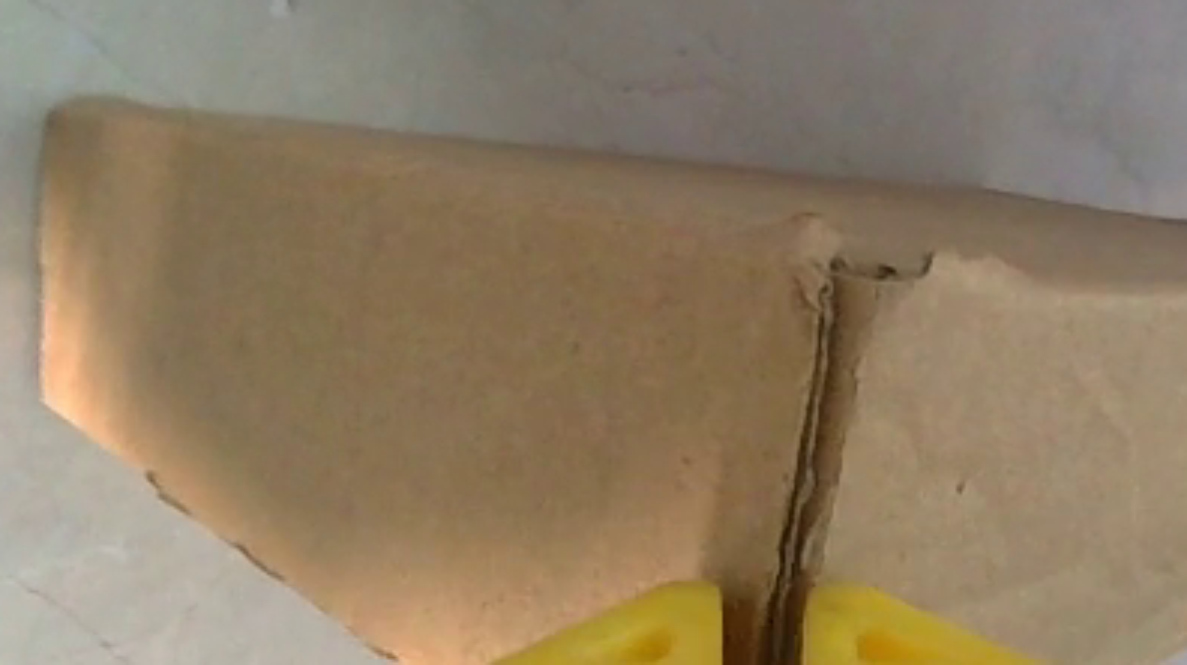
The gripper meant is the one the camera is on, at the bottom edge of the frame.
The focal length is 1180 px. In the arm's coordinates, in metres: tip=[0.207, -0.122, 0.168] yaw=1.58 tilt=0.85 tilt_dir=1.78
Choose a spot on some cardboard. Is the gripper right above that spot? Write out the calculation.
Cardboard: pixel (487, 390)
Going straight down, the gripper lands at: (497, 499)
Gap right in the picture ≈ 0.001 m
Gap up in the picture ≈ 0.011 m
Picture right, in the arm's axes = (cos(yaw), sin(yaw)) = (cos(1.58), sin(1.58)) = (-0.009, 1.000)
Picture up, in the arm's axes = (-sin(yaw), cos(yaw)) = (-1.000, -0.009)
Move = gap right * picture right + gap up * picture up = 0.001 * (-0.009, 1.000) + 0.011 * (-1.000, -0.009) = (-0.011, 0.001) m
Goal = tip + move = (0.207, -0.122) + (-0.011, 0.001) = (0.196, -0.121) m
Distance to move = sqrt((-0.011)^2 + 0.001^2) = 0.011 m
Lined up (within 0.02 m)? 0.011 < 0.02, so yes
